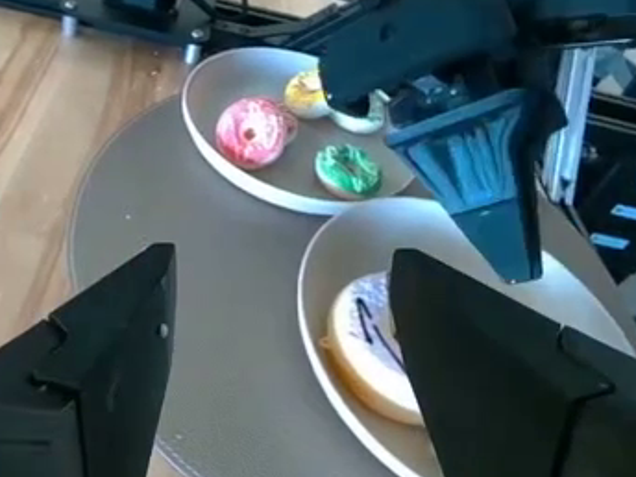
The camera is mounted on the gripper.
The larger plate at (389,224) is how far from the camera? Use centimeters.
40.1
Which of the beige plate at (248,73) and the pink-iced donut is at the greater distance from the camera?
beige plate
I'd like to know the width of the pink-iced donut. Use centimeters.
5.3
